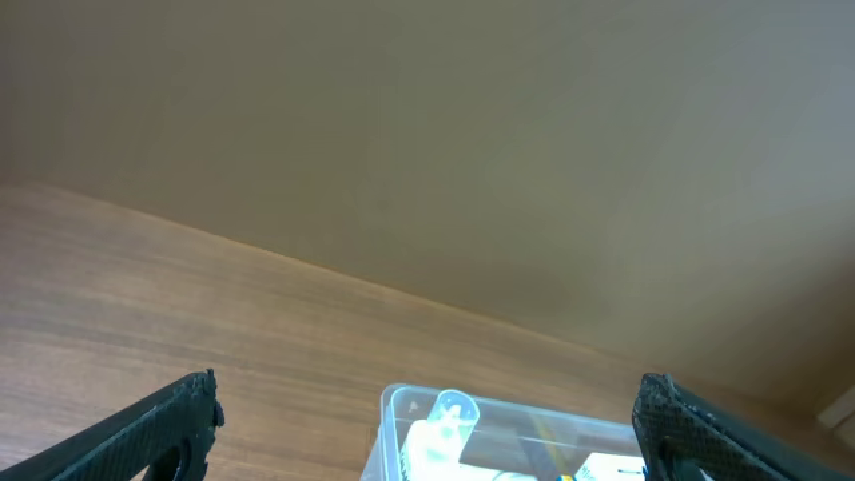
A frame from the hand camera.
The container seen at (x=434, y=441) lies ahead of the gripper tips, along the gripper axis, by 12.4 centimeters.
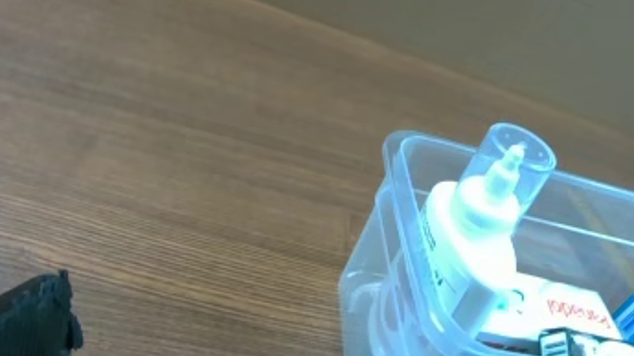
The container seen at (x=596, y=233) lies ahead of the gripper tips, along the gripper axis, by 22.0 centimeters.
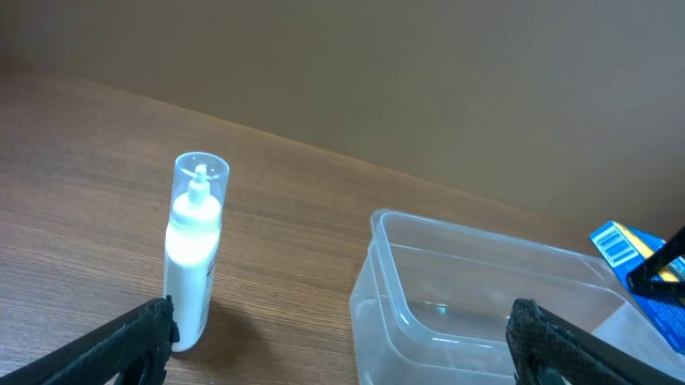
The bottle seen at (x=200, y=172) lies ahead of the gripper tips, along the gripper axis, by 11.2 centimeters.
